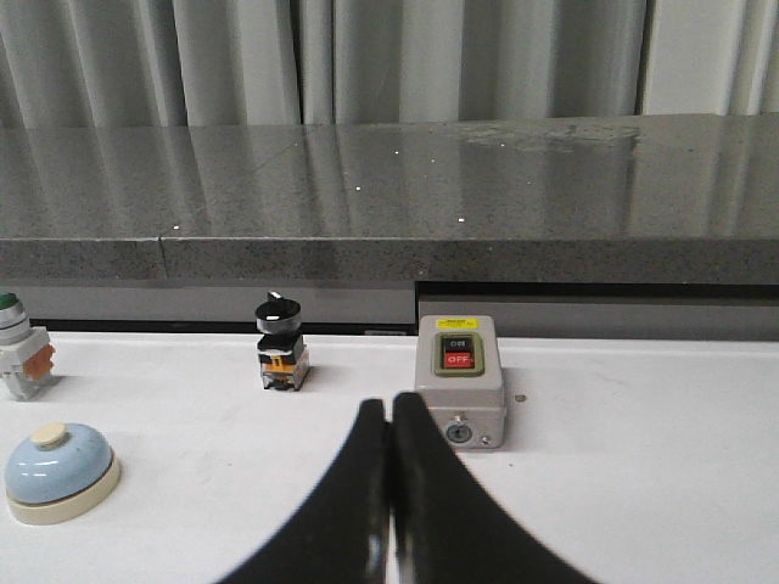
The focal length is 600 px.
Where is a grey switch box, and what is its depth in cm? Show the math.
Pixel: (458, 382)
Opposite edges: (415, 382), (502, 382)
Size in pixels = 502 − 415 = 87 px
Real size ≈ 5.5 cm
Distance = focal length × real size ÷ size in pixels = 600 × 5.5 ÷ 87 = 37.9 cm
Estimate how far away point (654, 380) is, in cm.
46.1
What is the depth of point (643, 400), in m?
0.439
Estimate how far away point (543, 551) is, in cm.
6.6
